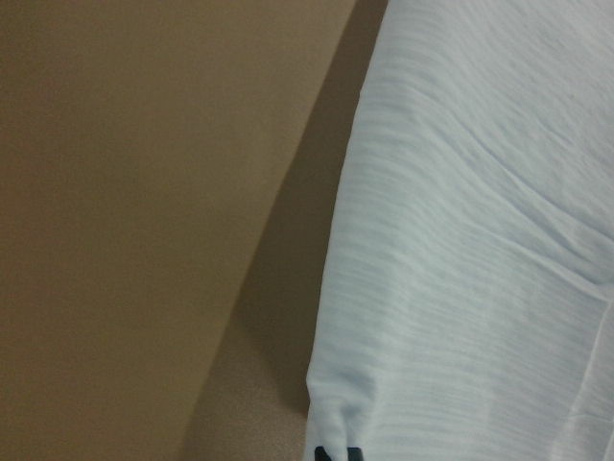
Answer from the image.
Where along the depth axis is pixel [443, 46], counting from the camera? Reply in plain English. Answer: The photo places pixel [443, 46] at a depth of 190 millimeters.
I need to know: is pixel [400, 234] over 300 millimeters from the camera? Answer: no
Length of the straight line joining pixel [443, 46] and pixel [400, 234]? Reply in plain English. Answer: In the real scene, pixel [443, 46] and pixel [400, 234] are separated by 83 millimeters, point to point.
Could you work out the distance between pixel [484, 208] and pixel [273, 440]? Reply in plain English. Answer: As the crow flies, pixel [484, 208] to pixel [273, 440] is 137 millimeters.
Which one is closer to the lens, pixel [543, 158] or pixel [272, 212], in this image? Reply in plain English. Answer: When pixel [543, 158] and pixel [272, 212] are compared by distance to the camera, the closer is pixel [272, 212].
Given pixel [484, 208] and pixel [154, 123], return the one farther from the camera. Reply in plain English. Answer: Comparing pixel [154, 123] and pixel [484, 208], the more distant object is pixel [484, 208].
